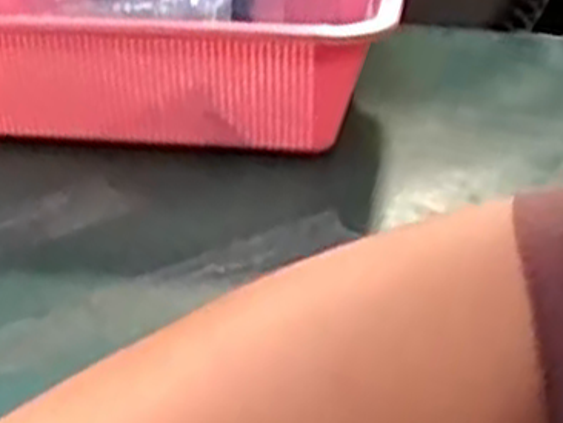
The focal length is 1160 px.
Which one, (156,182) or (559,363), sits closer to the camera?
(559,363)

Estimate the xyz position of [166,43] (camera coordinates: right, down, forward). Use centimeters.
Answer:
(-5.9, -8.6, 59.8)

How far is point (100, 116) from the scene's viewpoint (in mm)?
633

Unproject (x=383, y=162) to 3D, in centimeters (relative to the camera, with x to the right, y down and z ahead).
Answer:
(5.5, -2.7, 65.1)

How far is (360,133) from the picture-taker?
671 millimetres

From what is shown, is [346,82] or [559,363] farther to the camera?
[346,82]

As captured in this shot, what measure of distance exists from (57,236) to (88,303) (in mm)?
80

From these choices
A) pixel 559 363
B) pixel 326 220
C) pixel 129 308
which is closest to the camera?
pixel 559 363

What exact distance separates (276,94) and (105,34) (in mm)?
94

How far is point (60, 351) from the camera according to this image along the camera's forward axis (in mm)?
448

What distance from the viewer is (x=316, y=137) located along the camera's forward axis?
24.77 inches

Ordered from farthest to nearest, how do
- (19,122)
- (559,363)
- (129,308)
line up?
(19,122)
(129,308)
(559,363)

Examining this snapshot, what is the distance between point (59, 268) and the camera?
1.718 feet

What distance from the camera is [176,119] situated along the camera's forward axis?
24.81 inches

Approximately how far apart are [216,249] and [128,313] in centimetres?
7.4

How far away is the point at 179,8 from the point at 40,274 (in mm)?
203

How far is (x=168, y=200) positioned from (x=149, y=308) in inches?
4.52

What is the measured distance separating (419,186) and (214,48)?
0.128 meters

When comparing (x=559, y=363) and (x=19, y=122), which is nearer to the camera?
(x=559, y=363)

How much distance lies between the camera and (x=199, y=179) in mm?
617

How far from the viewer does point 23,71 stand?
616 millimetres

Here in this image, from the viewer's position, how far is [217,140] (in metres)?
0.639

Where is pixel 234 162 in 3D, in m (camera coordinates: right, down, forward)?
(-0.026, -0.027, 0.639)
